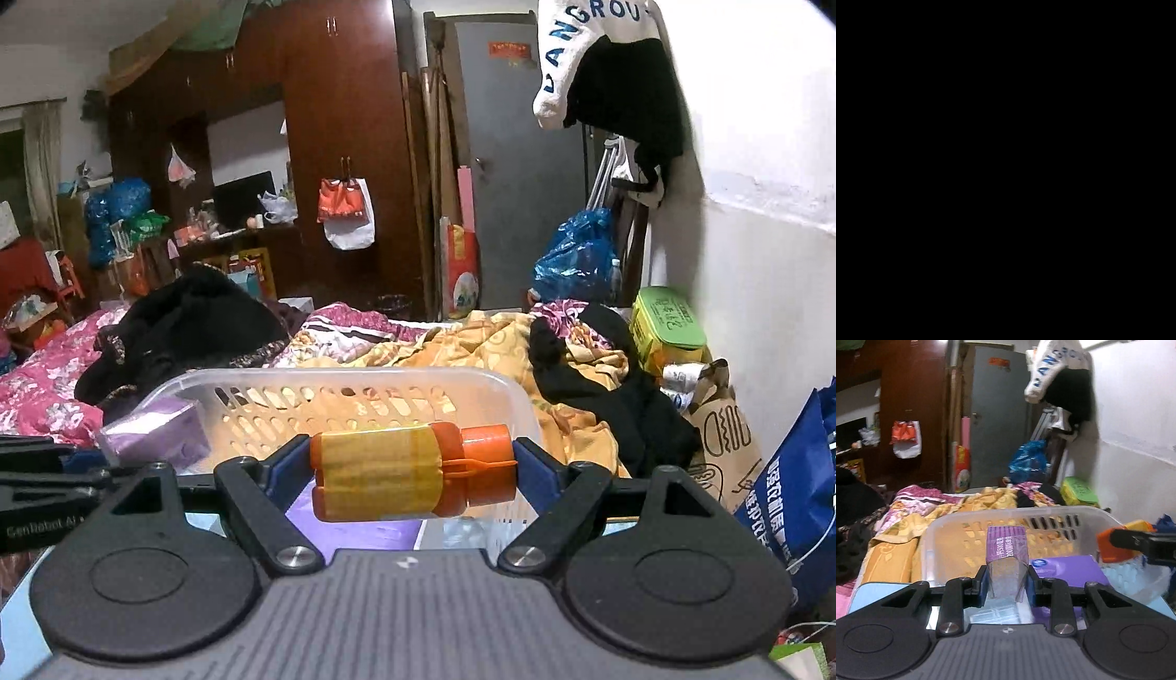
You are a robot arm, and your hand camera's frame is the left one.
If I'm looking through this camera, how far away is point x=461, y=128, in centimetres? 227.2
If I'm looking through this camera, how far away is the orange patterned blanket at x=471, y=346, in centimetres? 110.5
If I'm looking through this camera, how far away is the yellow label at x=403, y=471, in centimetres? 12.0
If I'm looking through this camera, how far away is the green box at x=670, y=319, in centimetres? 89.7
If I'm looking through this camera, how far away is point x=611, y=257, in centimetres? 133.7
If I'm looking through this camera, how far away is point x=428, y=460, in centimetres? 12.2
